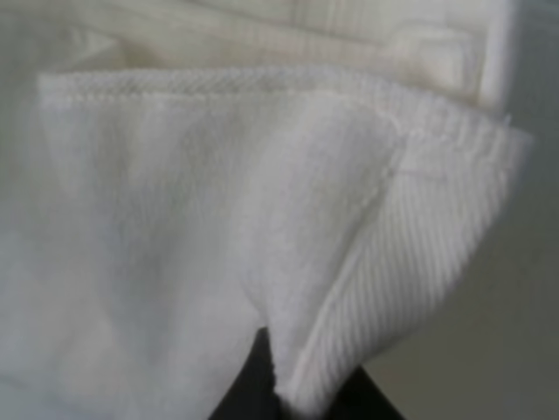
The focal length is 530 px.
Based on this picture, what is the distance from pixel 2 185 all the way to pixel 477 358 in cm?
17.5

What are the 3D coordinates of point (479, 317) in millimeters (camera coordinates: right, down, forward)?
(63, 34, 171)

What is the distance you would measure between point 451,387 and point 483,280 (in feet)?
0.128

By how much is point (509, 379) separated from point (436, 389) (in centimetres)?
2.4

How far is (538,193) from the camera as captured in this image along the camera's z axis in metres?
0.158

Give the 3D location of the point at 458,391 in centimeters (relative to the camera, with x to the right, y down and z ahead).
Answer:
(5.9, 6.0, 17.9)

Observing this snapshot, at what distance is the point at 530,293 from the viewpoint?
6.53 inches

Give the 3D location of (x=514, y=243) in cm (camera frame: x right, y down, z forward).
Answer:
(7.1, 1.0, 16.3)

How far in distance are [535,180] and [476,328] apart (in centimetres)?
5.0

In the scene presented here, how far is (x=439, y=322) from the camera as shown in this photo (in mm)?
175

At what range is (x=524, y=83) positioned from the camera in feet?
0.496

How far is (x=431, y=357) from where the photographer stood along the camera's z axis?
178 mm

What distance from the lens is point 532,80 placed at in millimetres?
150

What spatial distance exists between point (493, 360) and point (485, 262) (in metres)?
0.033

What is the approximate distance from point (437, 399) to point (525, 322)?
1.56 inches

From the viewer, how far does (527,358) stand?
0.556 feet

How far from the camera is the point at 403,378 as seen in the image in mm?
182

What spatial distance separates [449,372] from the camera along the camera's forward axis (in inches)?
7.01
